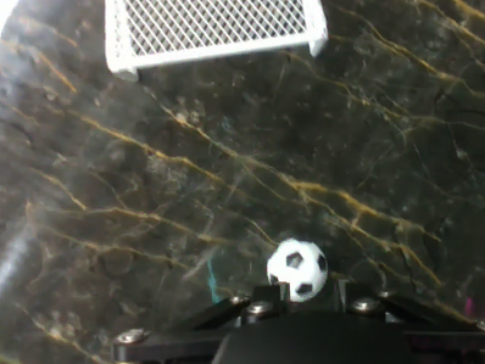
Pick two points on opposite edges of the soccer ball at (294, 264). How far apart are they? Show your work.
Physical size ≈ 3.4 cm
Edges: (277, 249), (321, 288)
Size in the image = sqrt((321 - 277)^2 + (288 - 249)^2) = 59 px
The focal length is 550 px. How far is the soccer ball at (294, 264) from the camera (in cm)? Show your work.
Depth = focal length * physical size / size in the image = 550 * 3.4 / 59 = 31.7 cm
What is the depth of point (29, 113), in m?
0.325
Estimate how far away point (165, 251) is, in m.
0.335
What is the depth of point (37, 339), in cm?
32.6
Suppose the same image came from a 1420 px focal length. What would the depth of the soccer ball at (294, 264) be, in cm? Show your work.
Depth = focal length * physical size / size in the image = 1420 * 3.4 / 59 = 81.8 cm
